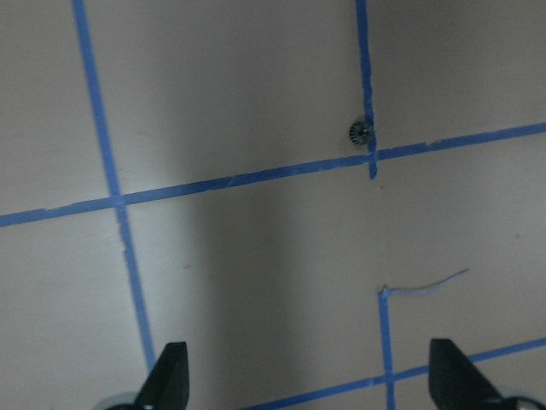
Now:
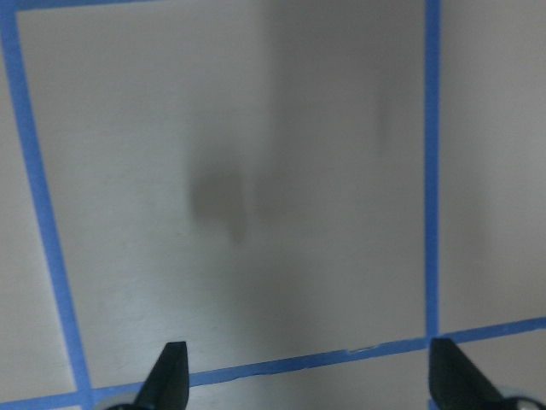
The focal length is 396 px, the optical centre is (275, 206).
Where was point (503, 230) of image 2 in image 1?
[189, 102]
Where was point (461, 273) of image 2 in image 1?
[160, 139]
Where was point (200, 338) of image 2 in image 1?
out of view
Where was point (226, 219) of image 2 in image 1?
out of view
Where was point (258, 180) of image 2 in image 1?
out of view
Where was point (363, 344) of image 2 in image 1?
[89, 200]
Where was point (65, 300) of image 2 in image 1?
out of view
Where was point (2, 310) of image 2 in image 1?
out of view
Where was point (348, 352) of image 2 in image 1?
[77, 207]
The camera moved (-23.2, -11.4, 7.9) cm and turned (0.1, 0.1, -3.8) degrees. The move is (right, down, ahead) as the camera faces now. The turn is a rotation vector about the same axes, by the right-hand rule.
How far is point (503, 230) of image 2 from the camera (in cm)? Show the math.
Match in image 1: (189, 102)
Lens distortion: small
Corrected for the turn = (189, 102) rotated by (-0.1, -0.1, 3.8) degrees = (195, 97)
Disparity in x = 195 − 503 = -308 px
Pixels from centre = 195 − 275 = -80 px
Depth = (focal length × move right − pixels from centre × move ahead) ÷ disparity = (396 × (-23.2) − (-80) × 7.9) ÷ (-308) = (-9187.2 − (-632)) ÷ (-308) = -8555.2 ÷ (-308) = 27.8 cm
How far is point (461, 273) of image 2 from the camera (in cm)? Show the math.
Match in image 1: (160, 139)
Lens distortion: small
Corrected for the turn = (160, 139) rotated by (-0.1, -0.1, 3.8) degrees = (164, 132)
Disparity in x = 164 − 461 = -297 px
Pixels from centre = 164 − 275 = -111 px
Depth = (focal length × move right − pixels from centre × move ahead) ÷ disparity = (396 × (-23.2) − (-111) × 7.9) ÷ (-297) = (-9187.2 − (-876.9)) ÷ (-297) = -8310.3 ÷ (-297) = 28.0 cm
